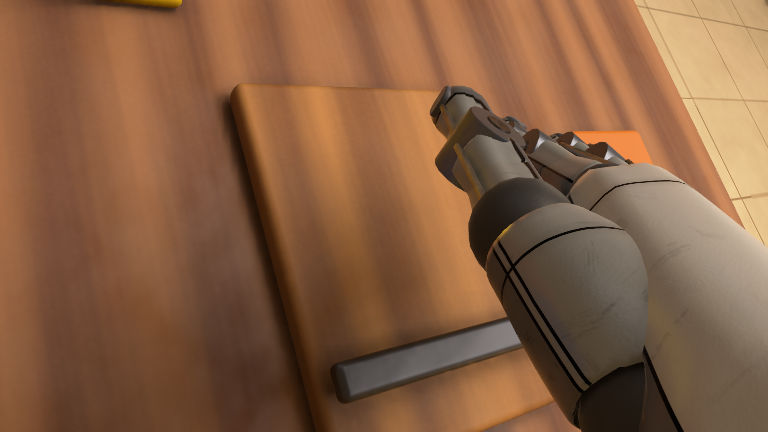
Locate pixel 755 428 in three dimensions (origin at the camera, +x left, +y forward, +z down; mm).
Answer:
(-42, 70, 24)

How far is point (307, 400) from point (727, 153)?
2.500m

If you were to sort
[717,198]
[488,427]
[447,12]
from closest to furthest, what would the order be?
1. [488,427]
2. [447,12]
3. [717,198]

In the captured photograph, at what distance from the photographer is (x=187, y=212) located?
22.8cm

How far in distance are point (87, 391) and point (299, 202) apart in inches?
3.85

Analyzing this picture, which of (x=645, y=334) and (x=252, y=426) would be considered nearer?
(x=645, y=334)

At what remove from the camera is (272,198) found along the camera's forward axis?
0.772ft

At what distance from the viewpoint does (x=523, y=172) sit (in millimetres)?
136

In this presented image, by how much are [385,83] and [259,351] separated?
15.3cm

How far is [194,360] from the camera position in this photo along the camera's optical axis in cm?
20.8

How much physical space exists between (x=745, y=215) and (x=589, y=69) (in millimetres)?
2128

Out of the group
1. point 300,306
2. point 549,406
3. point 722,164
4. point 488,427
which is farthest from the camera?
point 722,164

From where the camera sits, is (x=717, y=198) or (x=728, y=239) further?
(x=717, y=198)

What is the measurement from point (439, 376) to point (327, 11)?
186 millimetres

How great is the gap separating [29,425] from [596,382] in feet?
0.532

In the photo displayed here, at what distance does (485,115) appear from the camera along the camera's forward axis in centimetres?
15.5

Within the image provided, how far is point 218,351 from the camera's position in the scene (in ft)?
0.701

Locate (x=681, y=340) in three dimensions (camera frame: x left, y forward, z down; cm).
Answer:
(-4.1, 8.5, 1.7)

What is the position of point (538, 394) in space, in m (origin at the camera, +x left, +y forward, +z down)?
(-0.067, 0.265, 0.077)

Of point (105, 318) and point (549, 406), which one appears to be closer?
point (105, 318)

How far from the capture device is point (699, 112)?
2334mm

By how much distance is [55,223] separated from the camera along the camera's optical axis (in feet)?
0.665

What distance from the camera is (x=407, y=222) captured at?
265mm
